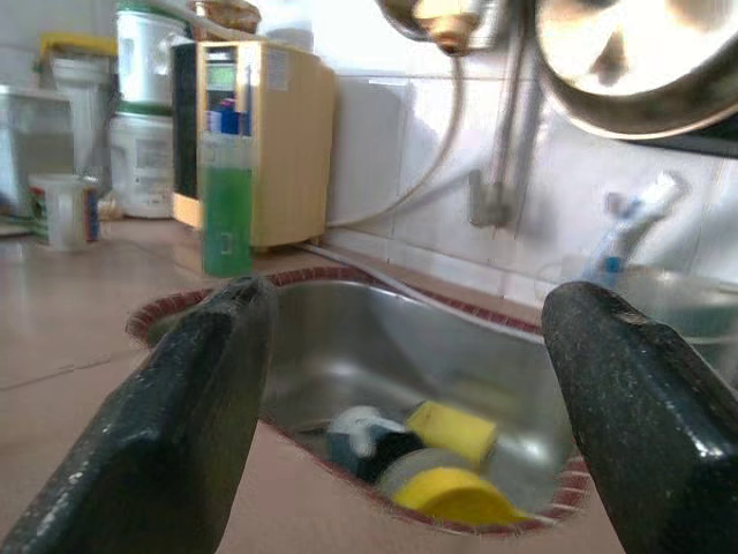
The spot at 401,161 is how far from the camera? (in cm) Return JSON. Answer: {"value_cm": 68.3}
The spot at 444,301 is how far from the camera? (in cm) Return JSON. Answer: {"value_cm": 58.3}
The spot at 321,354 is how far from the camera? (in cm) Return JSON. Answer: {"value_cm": 65.4}
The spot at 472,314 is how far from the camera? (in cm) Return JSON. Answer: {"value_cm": 55.4}
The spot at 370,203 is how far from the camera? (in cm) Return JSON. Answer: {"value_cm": 72.8}
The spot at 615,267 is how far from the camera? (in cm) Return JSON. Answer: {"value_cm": 47.4}
